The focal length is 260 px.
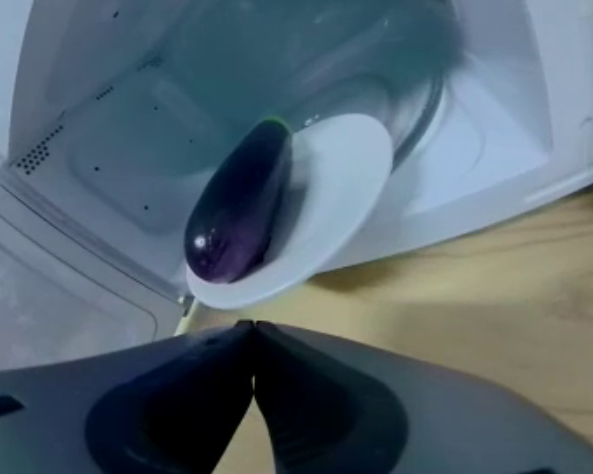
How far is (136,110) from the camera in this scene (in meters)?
0.242

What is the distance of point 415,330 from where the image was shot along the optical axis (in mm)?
140

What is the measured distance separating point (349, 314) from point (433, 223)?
0.255 ft

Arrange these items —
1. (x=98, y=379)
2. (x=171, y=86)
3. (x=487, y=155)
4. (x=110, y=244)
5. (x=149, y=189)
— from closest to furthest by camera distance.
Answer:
(x=98, y=379) → (x=487, y=155) → (x=110, y=244) → (x=149, y=189) → (x=171, y=86)

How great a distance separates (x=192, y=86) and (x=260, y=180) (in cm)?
26.6

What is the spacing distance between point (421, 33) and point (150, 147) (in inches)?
11.72

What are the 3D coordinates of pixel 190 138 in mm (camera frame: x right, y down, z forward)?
(-137, -127, 308)

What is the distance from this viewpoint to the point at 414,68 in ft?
0.571

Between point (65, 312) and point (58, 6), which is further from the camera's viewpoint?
point (65, 312)

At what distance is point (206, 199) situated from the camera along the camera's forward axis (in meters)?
0.133

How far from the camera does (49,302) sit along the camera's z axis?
0.157 meters

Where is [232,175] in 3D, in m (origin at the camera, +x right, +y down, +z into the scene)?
(-0.034, -0.033, 0.136)

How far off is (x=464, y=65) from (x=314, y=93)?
184mm

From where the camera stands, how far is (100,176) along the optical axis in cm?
19.9

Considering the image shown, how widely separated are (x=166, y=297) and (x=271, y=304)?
0.345ft

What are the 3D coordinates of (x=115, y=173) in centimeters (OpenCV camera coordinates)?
(-17.6, -5.8, 21.5)

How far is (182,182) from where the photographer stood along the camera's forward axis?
0.282 m

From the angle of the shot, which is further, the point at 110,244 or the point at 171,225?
the point at 171,225

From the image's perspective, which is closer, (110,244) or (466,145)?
(466,145)

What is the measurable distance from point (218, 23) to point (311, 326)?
1.068ft

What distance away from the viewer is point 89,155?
0.624 feet

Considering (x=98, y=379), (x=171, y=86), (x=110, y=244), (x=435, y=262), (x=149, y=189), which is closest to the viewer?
(x=98, y=379)

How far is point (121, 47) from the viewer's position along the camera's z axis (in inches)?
7.17
